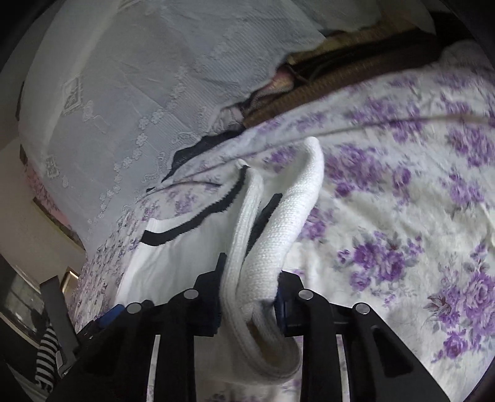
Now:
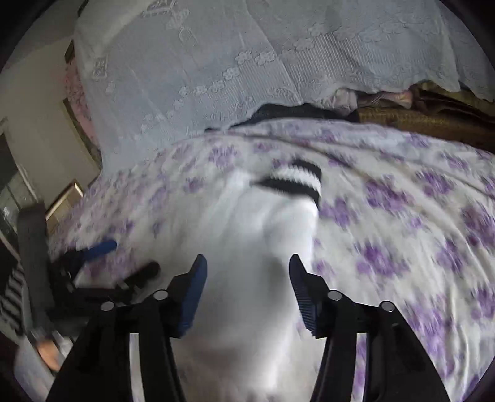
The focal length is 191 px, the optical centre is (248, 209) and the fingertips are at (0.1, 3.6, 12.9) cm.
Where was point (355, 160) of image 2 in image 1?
[218, 177]
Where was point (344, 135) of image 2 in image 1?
[210, 160]
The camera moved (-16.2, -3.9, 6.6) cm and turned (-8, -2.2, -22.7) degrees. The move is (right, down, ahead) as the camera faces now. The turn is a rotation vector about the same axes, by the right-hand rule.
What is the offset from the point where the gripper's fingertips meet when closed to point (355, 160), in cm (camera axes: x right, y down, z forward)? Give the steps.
In image 1: (218, 177)
Lens distortion: too large to triangulate
Depth by eye ≈ 24.0 cm
Right of the camera ≈ 15.6 cm
Down from the camera ≈ -7.1 cm
From the fingertips = (right, down, depth) − fingertips = (15.6, -7.1, 24.0) − (0.1, 3.6, 12.9) = (15.5, -10.7, 11.1) cm
If I closed now, would that point be between the fingertips? no
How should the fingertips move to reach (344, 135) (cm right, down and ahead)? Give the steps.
In image 1: (210, 160)
Lens distortion: too large to triangulate
Depth by eye ≈ 26.5 cm
Right of the camera ≈ 15.5 cm
Down from the camera ≈ -11.9 cm
From the fingertips = (right, down, depth) − fingertips = (15.5, -11.9, 26.5) − (0.1, 3.6, 12.9) = (15.4, -15.5, 13.6) cm
If I closed now, would that point be between the fingertips? no
